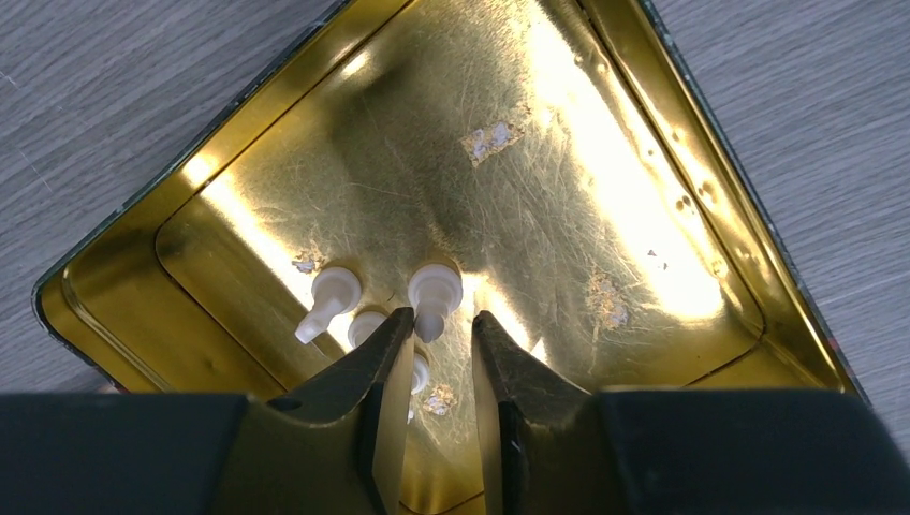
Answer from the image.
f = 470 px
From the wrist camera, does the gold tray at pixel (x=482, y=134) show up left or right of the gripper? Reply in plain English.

In this image, the gold tray sits on the gripper's right.

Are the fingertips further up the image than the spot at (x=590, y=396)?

Yes.

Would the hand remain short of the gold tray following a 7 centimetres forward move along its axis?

no

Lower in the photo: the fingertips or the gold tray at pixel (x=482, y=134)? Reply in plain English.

The fingertips are lower in the photo.

